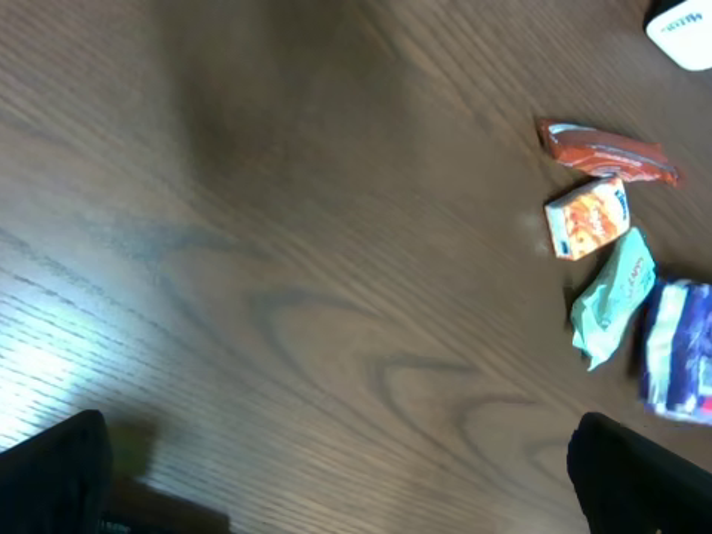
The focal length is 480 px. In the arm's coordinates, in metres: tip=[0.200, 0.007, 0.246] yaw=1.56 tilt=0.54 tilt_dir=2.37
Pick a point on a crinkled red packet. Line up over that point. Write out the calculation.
Crinkled red packet: at (607, 155)
Going straight down, the gripper lands at: (192, 288)
Error right in the image ≈ 0.344 m
Error up in the image ≈ 0.111 m
Image right, in the arm's axes = (cos(yaw), sin(yaw)) = (cos(1.56), sin(1.56)) = (0.011, 1.000)
Image up, in the arm's axes = (-sin(yaw), cos(yaw)) = (-1.000, 0.011)
Move = error right × image right + error up × image up = 0.344 × (0.011, 1.000) + 0.111 × (-1.000, 0.011) = (-0.107, 0.345) m
Target = tip + move = (0.200, 0.007) + (-0.107, 0.345) = (0.093, 0.352) m
Length of the move = √((-0.107)² + 0.345²) = 0.361 m
Already lined up (within 0.02 m)? 0.361 ≥ 0.02, so no
